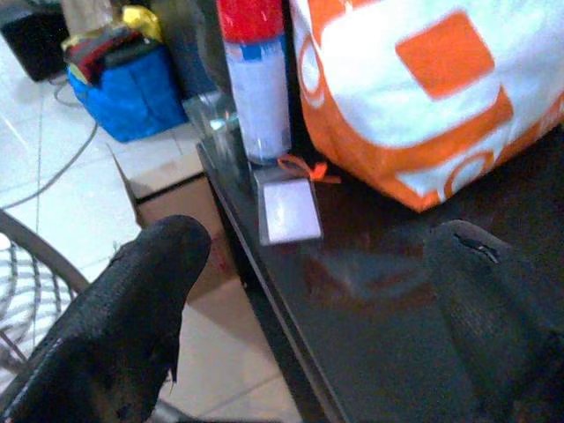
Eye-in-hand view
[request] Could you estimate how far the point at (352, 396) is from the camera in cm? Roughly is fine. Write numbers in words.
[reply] twenty-six centimetres
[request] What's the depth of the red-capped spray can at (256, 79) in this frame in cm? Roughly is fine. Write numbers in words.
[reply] thirty-five centimetres
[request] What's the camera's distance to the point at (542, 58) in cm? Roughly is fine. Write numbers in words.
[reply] twenty-seven centimetres
